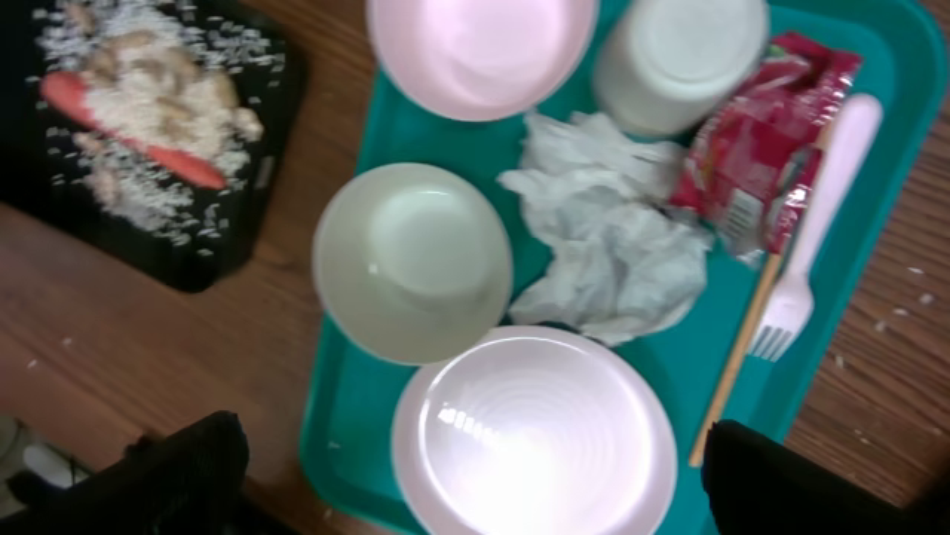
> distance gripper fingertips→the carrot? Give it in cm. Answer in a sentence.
The carrot sits 38.9cm from the gripper's fingertips.
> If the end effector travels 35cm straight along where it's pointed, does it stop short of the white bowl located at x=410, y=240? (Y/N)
N
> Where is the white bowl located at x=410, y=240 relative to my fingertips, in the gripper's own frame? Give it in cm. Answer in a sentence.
In the end effector's own frame, reaching the white bowl located at x=410, y=240 takes a move of 4.3cm to the left, 5.0cm down and 22.2cm forward.
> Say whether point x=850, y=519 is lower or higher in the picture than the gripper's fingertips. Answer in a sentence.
In the picture, point x=850, y=519 appears lower than the gripper's fingertips.
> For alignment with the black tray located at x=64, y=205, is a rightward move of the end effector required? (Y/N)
N
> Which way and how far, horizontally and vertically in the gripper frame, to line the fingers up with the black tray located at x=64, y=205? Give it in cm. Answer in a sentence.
To center the black tray located at x=64, y=205 on the tool axis, the gripper moves 31.6cm to the left and 4.5cm down.
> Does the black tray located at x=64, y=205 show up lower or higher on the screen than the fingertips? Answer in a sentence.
In the photo, the black tray located at x=64, y=205 appears higher than the fingertips.
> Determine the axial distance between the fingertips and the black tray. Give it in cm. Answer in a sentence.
The remaining forward travel before the fingers are even with the black tray is 27.8cm.
